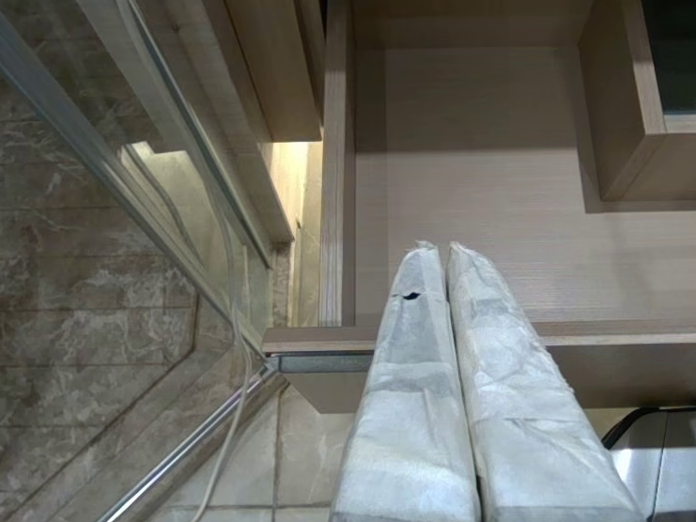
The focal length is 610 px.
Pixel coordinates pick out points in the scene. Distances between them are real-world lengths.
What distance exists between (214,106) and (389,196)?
16.4 cm

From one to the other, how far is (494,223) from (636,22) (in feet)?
0.623

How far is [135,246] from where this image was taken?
778mm

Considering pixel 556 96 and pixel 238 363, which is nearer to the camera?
pixel 556 96

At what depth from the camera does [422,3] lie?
560mm

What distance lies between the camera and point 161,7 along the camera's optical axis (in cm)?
39.7

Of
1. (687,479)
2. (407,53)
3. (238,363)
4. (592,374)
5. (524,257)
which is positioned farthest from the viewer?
(238,363)

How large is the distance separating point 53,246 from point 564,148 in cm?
62.2

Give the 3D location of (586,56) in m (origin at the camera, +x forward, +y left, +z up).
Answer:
(0.553, -0.220, 0.188)

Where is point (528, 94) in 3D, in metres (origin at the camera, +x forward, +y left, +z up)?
(0.569, -0.170, 0.157)

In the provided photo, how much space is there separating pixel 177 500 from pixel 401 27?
54.6 centimetres

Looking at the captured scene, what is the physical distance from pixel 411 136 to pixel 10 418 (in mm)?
543

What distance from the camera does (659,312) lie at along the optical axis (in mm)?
481

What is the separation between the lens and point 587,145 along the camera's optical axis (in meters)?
0.543

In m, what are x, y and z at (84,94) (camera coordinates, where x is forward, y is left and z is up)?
(0.308, 0.128, 0.081)

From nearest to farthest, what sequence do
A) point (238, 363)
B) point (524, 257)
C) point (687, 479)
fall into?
point (687, 479)
point (524, 257)
point (238, 363)

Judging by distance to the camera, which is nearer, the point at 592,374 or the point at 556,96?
the point at 592,374

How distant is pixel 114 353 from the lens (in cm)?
72.2

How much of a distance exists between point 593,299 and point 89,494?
0.554 m

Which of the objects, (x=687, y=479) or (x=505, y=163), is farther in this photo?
(x=505, y=163)

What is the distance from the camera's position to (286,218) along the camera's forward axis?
27.62 inches

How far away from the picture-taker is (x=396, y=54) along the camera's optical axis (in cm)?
60.0

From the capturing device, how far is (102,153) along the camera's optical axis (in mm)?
328
